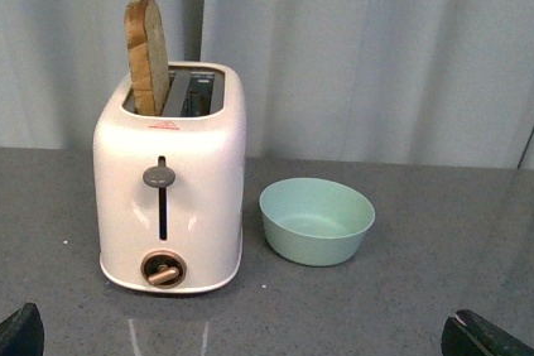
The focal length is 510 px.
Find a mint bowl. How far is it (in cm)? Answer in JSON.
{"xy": [317, 222], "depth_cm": 57.8}
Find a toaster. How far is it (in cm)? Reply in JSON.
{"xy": [169, 193], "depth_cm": 39.4}
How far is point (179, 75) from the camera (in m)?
0.53
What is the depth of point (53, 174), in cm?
68.4
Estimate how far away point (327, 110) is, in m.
0.69
